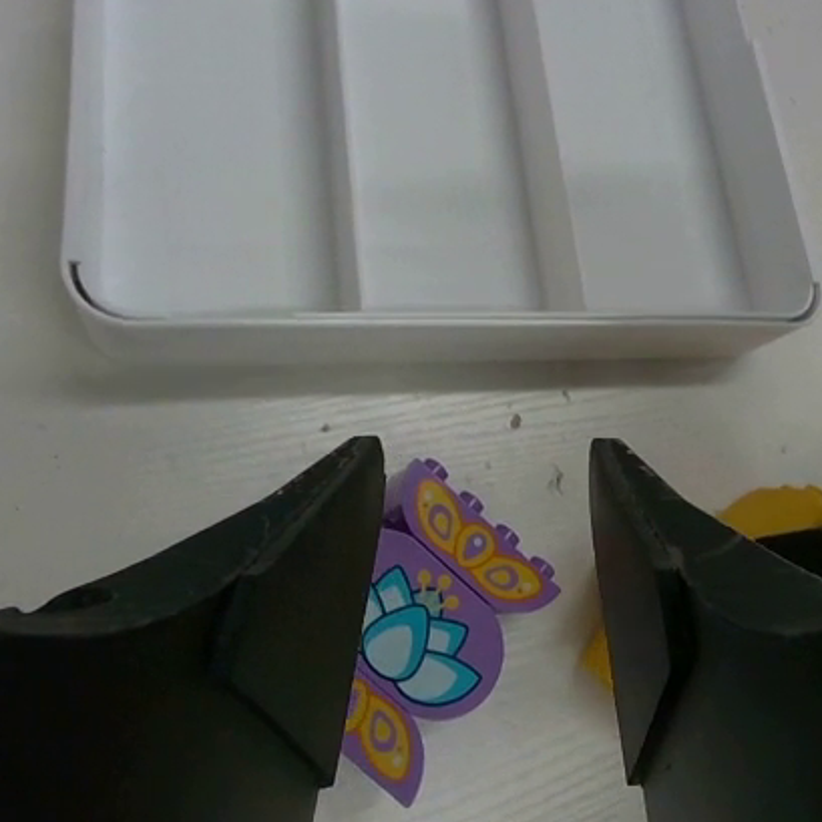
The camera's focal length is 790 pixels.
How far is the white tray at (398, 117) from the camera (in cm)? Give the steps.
Actual span ≈ 26.5 cm
Edge pixels: (73, 118), (768, 118)
Span in pixels = 768 - 73 = 695 px
Depth = focal length × actual span / span in pixels = 790 × 26.5 / 695 = 30.1 cm
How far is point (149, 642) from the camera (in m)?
0.058
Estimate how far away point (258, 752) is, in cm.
8.2
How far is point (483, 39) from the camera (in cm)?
33.8
